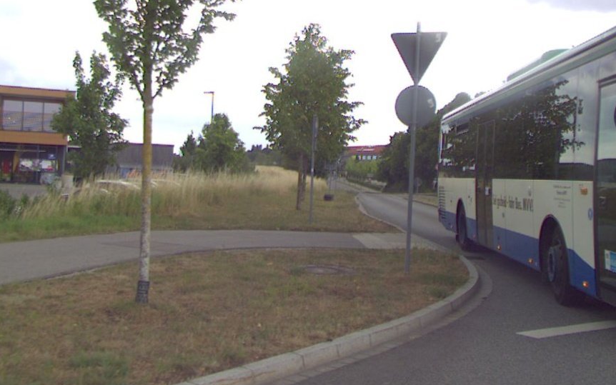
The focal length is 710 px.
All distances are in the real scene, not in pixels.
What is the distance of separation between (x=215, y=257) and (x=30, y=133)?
50740 millimetres

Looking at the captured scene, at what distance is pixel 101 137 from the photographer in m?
25.1

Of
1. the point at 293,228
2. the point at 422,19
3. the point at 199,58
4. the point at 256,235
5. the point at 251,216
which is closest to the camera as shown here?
the point at 199,58

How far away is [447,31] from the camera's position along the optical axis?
1026 cm

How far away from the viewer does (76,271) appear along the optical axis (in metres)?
8.93

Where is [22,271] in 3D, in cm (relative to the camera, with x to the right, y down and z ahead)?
(-355, 95, 857)

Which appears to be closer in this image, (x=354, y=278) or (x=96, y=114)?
(x=354, y=278)

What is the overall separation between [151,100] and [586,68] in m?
4.76

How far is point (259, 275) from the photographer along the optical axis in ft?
31.0

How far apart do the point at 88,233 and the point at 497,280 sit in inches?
316

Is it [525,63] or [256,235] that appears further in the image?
[256,235]

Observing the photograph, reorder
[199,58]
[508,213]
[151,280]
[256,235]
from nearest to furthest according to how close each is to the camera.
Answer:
[199,58]
[151,280]
[508,213]
[256,235]

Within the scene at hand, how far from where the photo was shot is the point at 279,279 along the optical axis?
29.3 feet

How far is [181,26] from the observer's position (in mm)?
6854

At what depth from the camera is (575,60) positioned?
27.2 feet

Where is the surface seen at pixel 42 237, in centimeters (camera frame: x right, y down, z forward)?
(-494, 81, 1286)

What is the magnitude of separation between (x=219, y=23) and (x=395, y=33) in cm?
431

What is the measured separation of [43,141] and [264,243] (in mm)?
48869

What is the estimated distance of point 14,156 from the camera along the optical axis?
5860 centimetres

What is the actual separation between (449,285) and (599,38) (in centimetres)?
319

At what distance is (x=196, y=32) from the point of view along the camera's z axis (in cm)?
667

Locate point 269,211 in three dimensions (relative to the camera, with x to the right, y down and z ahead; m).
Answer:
(-1.19, 0.54, 21.41)

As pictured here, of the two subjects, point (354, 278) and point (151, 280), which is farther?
point (354, 278)
